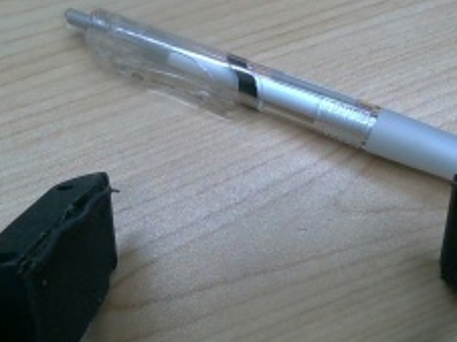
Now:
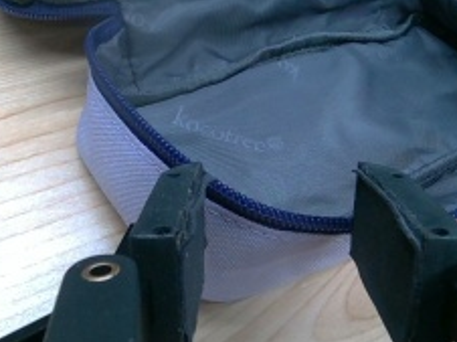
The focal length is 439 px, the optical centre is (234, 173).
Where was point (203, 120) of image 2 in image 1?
out of view
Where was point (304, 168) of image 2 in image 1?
out of view
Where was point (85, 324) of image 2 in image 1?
on the gripper
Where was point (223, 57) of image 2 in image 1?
out of view
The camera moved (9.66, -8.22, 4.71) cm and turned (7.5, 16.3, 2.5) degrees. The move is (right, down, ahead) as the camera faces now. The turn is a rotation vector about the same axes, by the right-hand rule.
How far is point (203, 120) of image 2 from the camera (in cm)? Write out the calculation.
Same point in image 1: out of view, so can't triangulate
Estimated depth ≈ 17.8 cm
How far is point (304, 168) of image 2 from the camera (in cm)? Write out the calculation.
Same point in image 1: out of view, so can't triangulate
Estimated depth ≈ 17.0 cm
